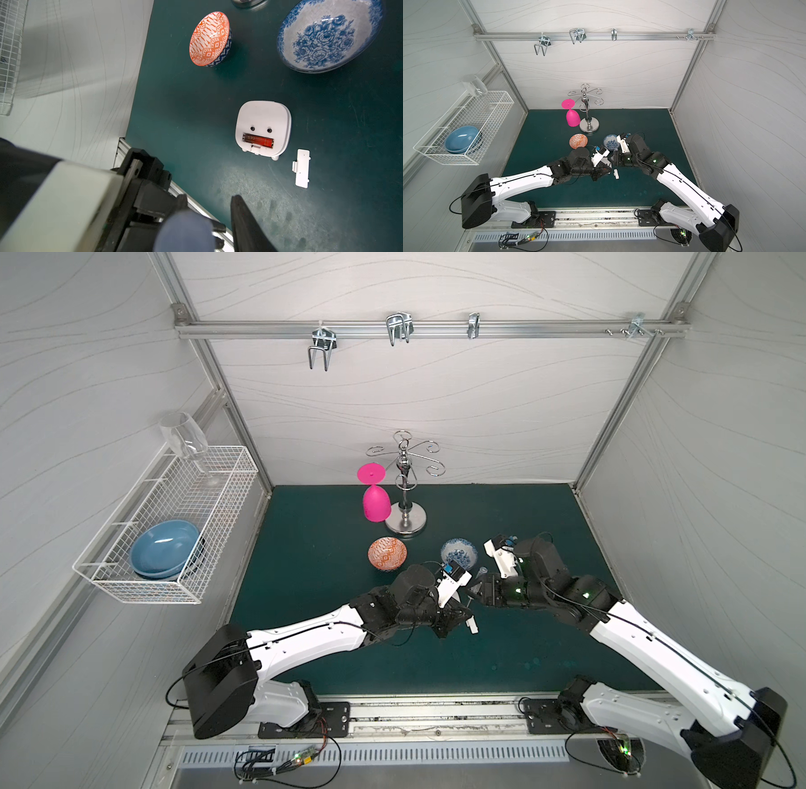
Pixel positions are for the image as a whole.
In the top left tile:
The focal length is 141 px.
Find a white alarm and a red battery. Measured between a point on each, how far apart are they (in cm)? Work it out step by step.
White alarm: pixel (262, 117), depth ≈ 25.7 cm
Red battery: pixel (258, 141), depth ≈ 25.8 cm
Gap in the image plane ≈ 4.0 cm
Depth gap = 25.8 - 25.7 = 0.1 cm
Distance = sqrt(gap in the image plane^2 + depth gap^2) = sqrt(4.0^2 + 0.1^2) = 4.0 cm
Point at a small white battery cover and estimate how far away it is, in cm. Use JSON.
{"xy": [302, 168], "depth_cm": 24.0}
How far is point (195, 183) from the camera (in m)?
0.369
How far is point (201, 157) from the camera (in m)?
0.368
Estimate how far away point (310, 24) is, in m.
0.237
